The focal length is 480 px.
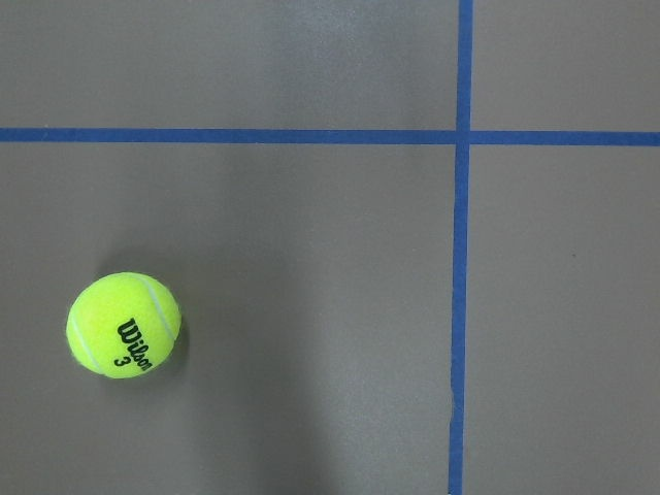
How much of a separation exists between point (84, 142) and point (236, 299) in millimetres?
161

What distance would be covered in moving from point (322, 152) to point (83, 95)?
0.593 feet

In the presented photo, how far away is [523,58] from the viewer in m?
0.340

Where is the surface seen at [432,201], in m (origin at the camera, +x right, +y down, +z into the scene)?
(0.074, -0.032, 0.345)

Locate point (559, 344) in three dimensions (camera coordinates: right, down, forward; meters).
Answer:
(0.167, 0.072, 0.346)

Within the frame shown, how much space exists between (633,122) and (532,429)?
0.234 meters

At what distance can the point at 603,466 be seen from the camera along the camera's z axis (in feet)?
1.143

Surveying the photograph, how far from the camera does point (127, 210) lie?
35.1 centimetres

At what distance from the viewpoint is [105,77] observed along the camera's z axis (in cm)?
34.8

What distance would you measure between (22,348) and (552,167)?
16.27 inches

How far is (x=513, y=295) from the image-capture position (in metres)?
0.346

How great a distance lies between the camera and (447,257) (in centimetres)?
34.6

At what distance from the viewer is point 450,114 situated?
0.343 m

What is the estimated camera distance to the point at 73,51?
0.347m

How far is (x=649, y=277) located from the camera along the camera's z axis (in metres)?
0.343

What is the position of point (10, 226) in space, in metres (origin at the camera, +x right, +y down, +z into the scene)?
(-0.238, -0.014, 0.353)

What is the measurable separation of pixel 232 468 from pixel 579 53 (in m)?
0.394

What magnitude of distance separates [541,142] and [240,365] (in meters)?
0.273
